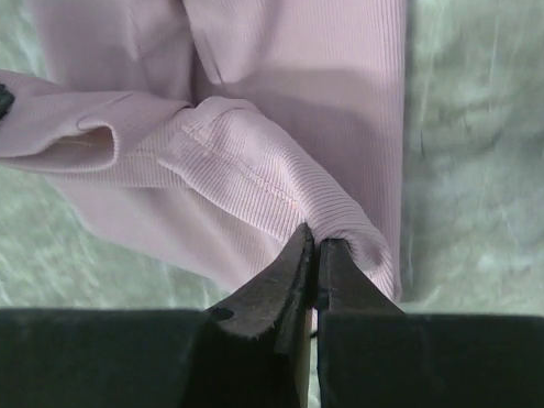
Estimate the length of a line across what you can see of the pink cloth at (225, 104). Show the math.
True size ≈ 16.8 cm
Edge pixels: (16, 100), (402, 108)
Size in pixels = √((402 - 16)² + (108 - 100)²) = 386 px
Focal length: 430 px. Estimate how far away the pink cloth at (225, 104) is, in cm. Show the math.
Depth = focal length · true size / size in pixels = 430 · 16.8 / 386 = 18.7 cm
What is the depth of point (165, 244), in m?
0.244
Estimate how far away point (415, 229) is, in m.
0.199
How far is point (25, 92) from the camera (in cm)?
19.0
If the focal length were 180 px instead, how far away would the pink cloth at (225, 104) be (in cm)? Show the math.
Depth = focal length · true size / size in pixels = 180 · 16.8 / 386 = 7.8 cm
